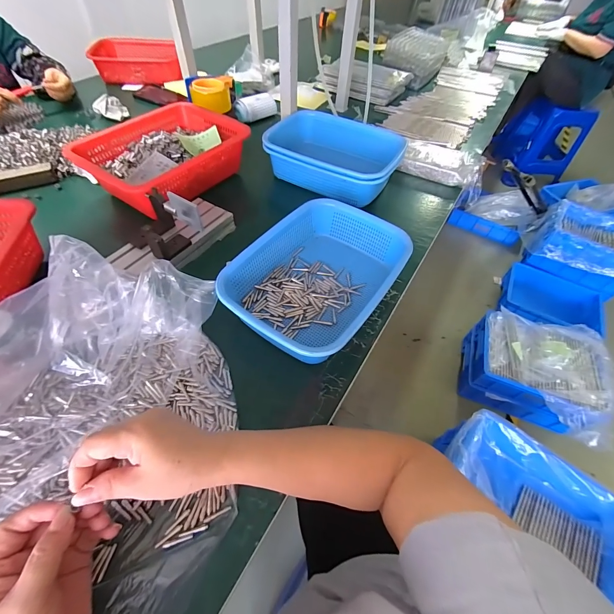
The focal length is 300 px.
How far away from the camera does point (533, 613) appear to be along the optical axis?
0.513 feet

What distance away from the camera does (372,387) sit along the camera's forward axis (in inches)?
43.73

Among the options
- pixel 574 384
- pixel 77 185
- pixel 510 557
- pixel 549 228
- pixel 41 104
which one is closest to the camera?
pixel 510 557

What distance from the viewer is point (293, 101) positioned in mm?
698

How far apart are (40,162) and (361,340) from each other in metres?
0.759

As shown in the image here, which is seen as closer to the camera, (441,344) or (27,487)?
(27,487)

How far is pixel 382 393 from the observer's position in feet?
3.572

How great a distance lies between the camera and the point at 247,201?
0.731 m

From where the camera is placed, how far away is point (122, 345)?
1.345 feet

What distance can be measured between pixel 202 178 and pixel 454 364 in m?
1.138

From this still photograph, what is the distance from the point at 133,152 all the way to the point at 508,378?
125.0 cm

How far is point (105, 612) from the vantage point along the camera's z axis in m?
0.274

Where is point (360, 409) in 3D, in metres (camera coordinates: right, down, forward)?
(0.197, 0.380, 1.108)

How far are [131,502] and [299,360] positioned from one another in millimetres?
246

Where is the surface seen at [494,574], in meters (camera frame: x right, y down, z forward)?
(0.112, 0.160, 0.179)

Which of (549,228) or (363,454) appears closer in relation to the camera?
(363,454)

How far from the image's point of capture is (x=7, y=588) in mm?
229

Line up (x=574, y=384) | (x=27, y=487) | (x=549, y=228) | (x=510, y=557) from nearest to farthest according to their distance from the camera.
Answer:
1. (x=510, y=557)
2. (x=27, y=487)
3. (x=574, y=384)
4. (x=549, y=228)

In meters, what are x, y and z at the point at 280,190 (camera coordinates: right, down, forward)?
(-0.065, -0.283, 0.727)

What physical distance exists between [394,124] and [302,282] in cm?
60.1

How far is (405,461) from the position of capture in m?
0.311

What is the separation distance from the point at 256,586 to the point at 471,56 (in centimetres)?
215.8

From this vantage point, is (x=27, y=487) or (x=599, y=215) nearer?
(x=27, y=487)
